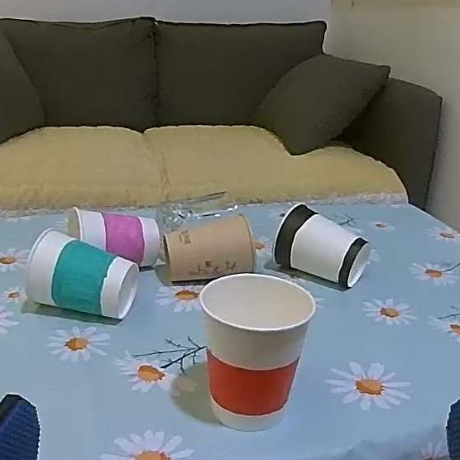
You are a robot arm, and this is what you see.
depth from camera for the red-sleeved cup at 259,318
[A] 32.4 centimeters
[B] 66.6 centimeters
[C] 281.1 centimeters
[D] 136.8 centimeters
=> [A]
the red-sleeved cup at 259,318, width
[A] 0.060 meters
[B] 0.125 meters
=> [A]
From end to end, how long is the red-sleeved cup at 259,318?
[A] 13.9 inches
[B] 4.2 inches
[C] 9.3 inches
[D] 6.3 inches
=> [B]
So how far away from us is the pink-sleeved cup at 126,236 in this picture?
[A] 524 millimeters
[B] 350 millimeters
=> [A]
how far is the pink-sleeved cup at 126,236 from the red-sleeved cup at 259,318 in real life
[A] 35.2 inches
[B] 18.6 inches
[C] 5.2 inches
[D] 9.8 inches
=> [D]
